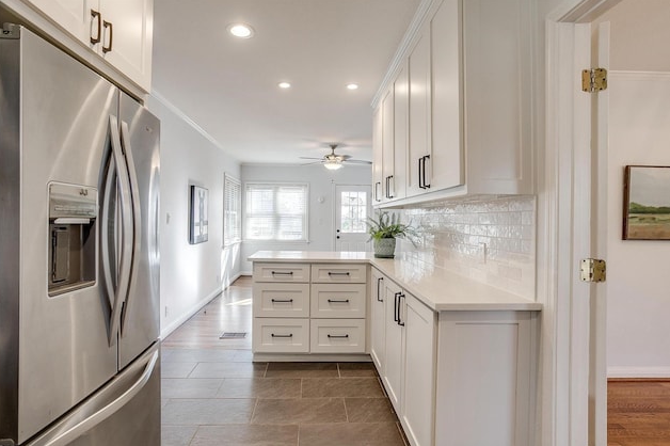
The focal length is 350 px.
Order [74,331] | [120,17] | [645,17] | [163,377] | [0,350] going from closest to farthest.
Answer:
[0,350]
[74,331]
[120,17]
[645,17]
[163,377]

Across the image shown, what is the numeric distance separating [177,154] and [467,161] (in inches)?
145

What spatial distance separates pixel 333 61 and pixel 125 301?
2286mm

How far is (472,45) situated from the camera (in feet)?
5.08

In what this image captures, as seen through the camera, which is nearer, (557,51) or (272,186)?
(557,51)

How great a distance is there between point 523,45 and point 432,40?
1.62ft

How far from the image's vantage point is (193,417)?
7.51 ft

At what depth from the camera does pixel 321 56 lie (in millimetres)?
2666

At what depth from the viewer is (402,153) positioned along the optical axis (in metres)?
2.49

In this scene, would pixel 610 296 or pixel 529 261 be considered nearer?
pixel 529 261

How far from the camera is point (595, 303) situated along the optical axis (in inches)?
55.5

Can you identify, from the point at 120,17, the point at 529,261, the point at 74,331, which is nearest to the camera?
the point at 74,331

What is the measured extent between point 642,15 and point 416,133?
5.00 ft

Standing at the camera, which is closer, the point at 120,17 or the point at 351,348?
the point at 120,17

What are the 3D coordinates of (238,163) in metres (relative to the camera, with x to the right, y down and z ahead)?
(-2.09, -1.28, 7.63)

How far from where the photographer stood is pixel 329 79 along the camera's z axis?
3109 mm

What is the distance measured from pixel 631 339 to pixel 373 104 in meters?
3.05

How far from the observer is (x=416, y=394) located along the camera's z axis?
175 cm

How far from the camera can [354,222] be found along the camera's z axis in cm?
802

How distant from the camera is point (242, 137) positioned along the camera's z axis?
536 centimetres

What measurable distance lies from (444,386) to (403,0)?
2024 mm

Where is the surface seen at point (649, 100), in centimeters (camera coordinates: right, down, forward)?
(256, -99, 286)

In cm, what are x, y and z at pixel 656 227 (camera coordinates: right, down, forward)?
(259, 4, 283)
